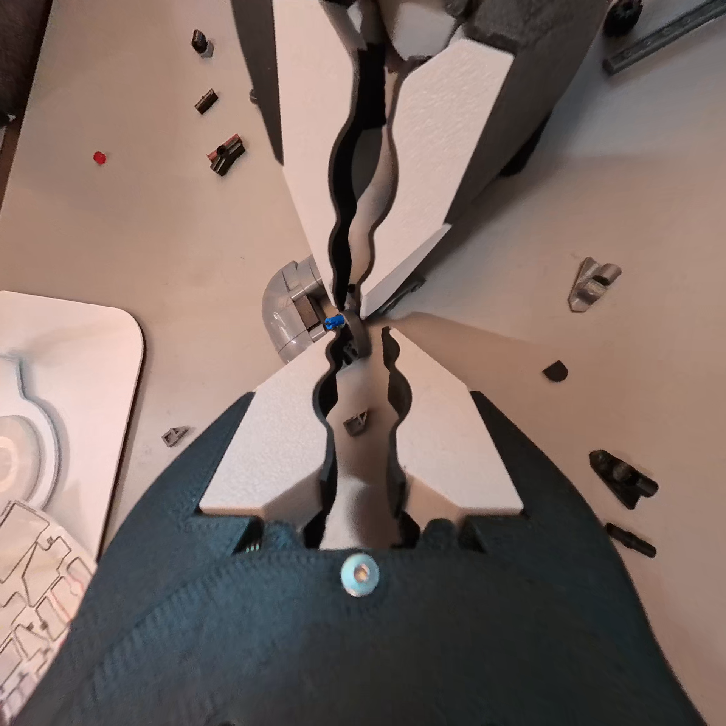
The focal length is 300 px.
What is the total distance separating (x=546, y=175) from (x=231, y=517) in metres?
0.186

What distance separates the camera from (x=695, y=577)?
0.385 feet

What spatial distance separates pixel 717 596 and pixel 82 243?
0.391 meters

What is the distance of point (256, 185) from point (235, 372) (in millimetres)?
115

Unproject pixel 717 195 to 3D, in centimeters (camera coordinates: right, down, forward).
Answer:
(14.8, -7.0, 12.7)

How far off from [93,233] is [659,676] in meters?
0.320

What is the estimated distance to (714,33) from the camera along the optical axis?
0.133 meters

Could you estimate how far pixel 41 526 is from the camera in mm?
186

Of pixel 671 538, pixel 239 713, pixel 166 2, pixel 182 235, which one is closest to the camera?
pixel 239 713

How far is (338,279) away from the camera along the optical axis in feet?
0.436

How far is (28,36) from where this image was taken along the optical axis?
0.816 feet

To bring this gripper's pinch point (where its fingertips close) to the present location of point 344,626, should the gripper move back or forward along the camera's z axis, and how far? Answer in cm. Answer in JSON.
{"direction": "back", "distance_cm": 10.8}

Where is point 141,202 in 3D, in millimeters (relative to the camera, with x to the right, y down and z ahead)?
(-151, -110, 208)

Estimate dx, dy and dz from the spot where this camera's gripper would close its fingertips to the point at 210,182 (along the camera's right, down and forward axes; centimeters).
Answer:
(-9.8, -10.0, 4.3)

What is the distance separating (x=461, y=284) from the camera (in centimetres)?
15.0

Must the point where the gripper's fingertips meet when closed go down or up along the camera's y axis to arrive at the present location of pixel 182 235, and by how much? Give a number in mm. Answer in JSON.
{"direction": "up", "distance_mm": 67}

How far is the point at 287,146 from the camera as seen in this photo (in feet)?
0.336

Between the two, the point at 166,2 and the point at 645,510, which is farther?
the point at 166,2

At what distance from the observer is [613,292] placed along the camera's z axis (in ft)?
0.438

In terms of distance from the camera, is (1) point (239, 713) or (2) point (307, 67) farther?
(2) point (307, 67)

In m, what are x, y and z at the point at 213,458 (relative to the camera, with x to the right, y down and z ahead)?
(-0.036, 0.023, 0.073)

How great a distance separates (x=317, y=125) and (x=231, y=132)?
5.60 inches

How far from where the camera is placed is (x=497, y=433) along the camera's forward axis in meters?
0.080

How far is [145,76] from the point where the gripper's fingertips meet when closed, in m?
0.254

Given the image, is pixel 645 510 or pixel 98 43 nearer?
pixel 645 510

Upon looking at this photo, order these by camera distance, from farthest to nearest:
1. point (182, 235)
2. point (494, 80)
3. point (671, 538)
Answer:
point (182, 235) > point (671, 538) > point (494, 80)
